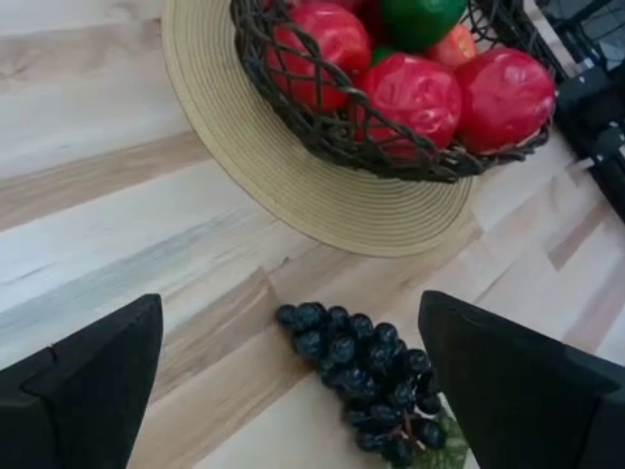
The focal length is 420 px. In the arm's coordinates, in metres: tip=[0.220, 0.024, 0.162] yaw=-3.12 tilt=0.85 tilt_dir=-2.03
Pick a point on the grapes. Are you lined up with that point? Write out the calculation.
Grapes: pixel (366, 371)
Spot straight below the gripper: (134, 367)
Gap right in the picture ≈ 0.140 m
Gap up in the picture ≈ -0.001 m
Picture right, in the arm's axes = (cos(yaw), sin(yaw)) = (cos(-3.12), sin(-3.12)) = (-1.000, -0.022)
Picture up, in the arm's axes = (-sin(yaw), cos(yaw)) = (0.022, -1.000)
Move = gap right · picture right + gap up · picture up = 0.140 · (-1.000, -0.022) + (-0.001) · (0.022, -1.000) = (-0.140, -0.002) m
Target = tip + move = (0.220, 0.024) + (-0.140, -0.002) = (0.080, 0.022) m
Distance to move = √((-0.140)² + (-0.002)²) = 0.140 m
Lined up (within 0.02 m)? 0.140 ≥ 0.02, so no
